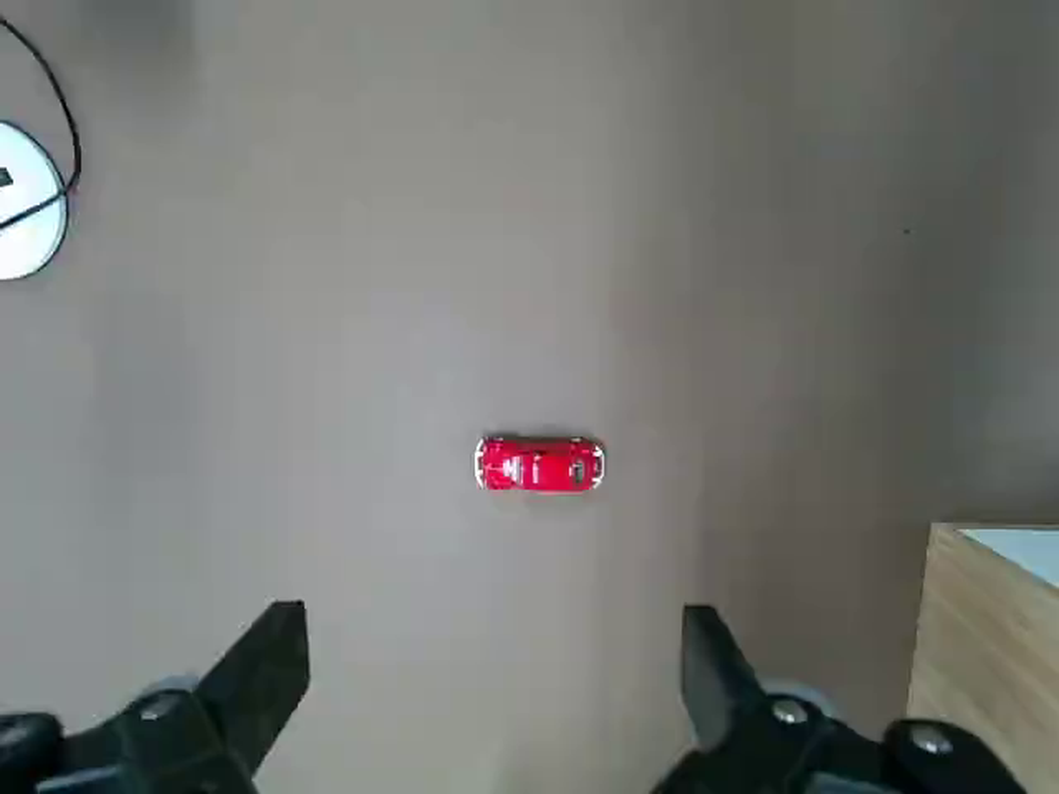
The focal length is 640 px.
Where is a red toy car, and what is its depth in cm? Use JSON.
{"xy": [508, 463], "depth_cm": 57.1}
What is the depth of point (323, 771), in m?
0.669
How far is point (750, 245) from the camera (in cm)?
55.8
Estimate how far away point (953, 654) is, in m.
0.560
